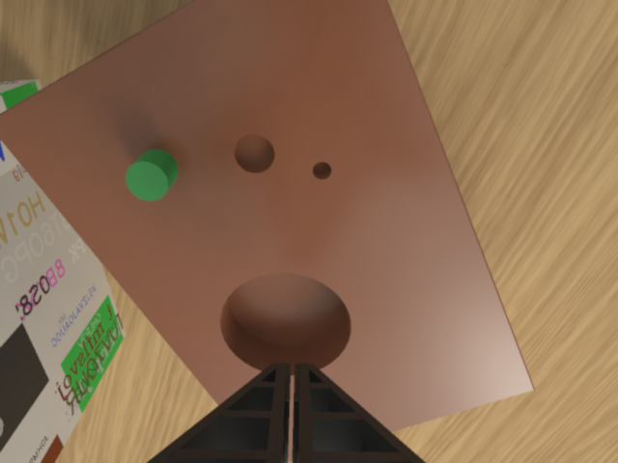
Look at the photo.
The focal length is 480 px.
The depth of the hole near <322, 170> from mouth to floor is 3 millimetres.
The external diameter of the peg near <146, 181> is 11 millimetres.
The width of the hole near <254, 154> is 11 millimetres.
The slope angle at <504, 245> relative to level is 0°.
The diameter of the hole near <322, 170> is 5 millimetres.
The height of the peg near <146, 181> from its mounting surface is 10 millimetres.
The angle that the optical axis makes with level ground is 61°.
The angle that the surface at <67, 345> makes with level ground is 90°.
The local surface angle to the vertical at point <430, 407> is 90°.
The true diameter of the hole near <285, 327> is 43 millimetres.
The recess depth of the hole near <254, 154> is 3 millimetres.
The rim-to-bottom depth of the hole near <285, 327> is 15 millimetres.
